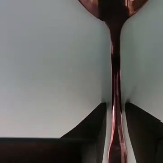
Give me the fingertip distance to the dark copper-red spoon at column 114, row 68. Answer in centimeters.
3.1
